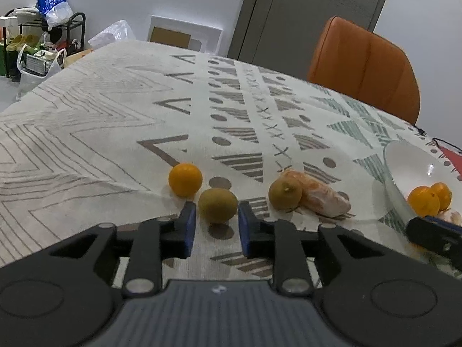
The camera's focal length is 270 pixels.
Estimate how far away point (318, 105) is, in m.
0.406
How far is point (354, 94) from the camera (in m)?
0.766
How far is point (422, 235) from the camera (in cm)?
12.9
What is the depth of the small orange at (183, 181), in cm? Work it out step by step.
Physical size ~ 2.7 cm
Endpoints: (174, 196), (194, 165)
Apparent size = sqrt((194 - 174)**2 + (196 - 165)**2) = 37 px
Depth = focal length * physical size / apparent size = 270 * 2.7 / 37 = 19.7 cm
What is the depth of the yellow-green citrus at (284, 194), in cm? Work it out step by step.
Physical size ~ 2.7 cm
Endpoints: (282, 211), (287, 178)
Apparent size = sqrt((287 - 282)**2 + (211 - 178)**2) = 33 px
Depth = focal length * physical size / apparent size = 270 * 2.7 / 33 = 22.1 cm
